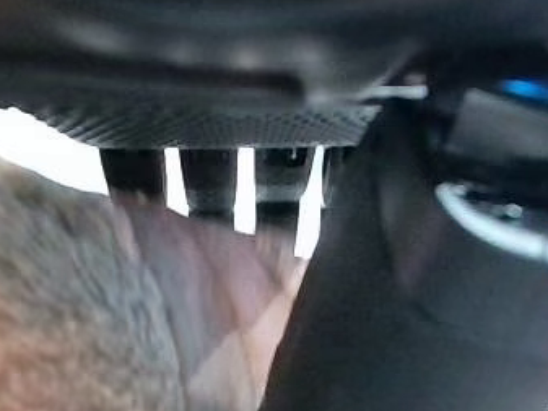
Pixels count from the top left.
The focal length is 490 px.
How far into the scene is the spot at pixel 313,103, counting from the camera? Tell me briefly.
The distance between the lens and the spot at pixel 313,103 is 6.6cm.
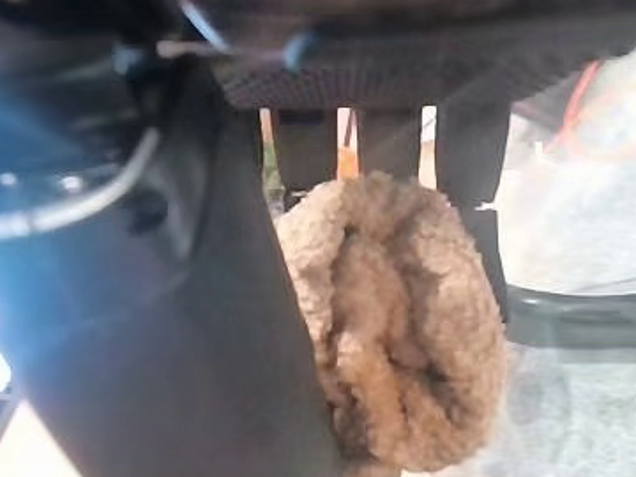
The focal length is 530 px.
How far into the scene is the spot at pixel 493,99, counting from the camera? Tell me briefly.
The distance between the lens and the spot at pixel 493,99 is 8.1cm.
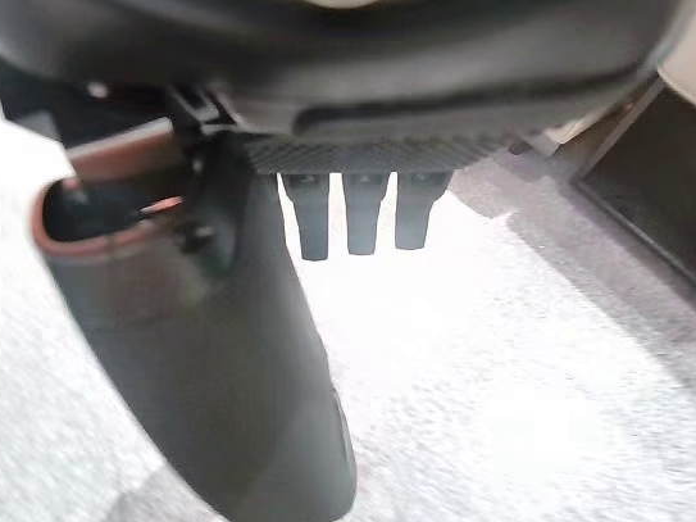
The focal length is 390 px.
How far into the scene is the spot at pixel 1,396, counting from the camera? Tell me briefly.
The distance between the lens and the spot at pixel 1,396 is 41.0cm.
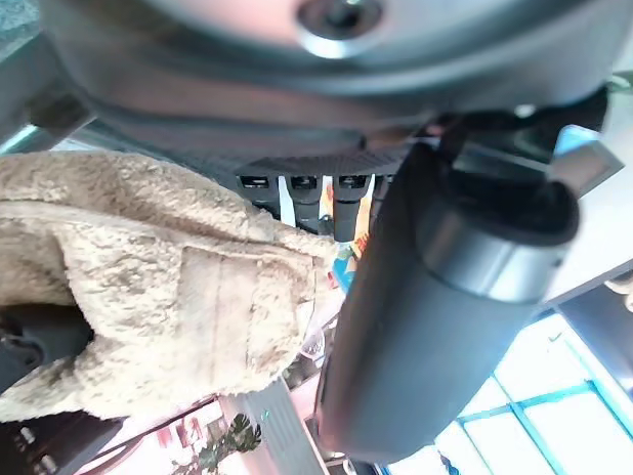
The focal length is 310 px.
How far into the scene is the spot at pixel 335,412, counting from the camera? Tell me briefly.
The distance between the lens and the spot at pixel 335,412 is 8.7cm.
